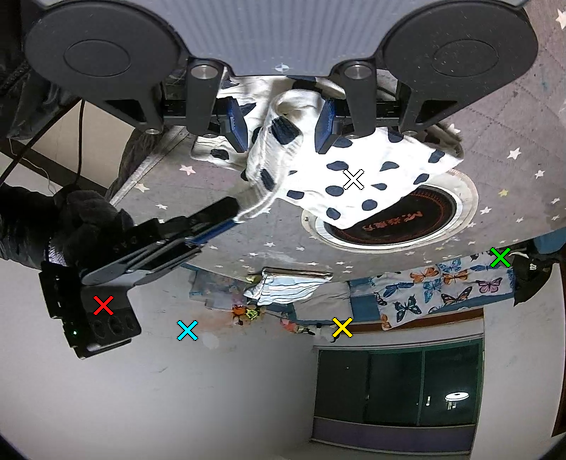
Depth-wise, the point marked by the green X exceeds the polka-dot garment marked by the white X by 0.94 metres.
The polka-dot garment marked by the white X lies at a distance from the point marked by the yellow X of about 2.70 metres.
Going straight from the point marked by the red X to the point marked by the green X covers 1.86 metres.
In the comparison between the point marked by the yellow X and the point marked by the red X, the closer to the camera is the point marked by the red X.
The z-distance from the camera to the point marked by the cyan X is 1.90 metres.
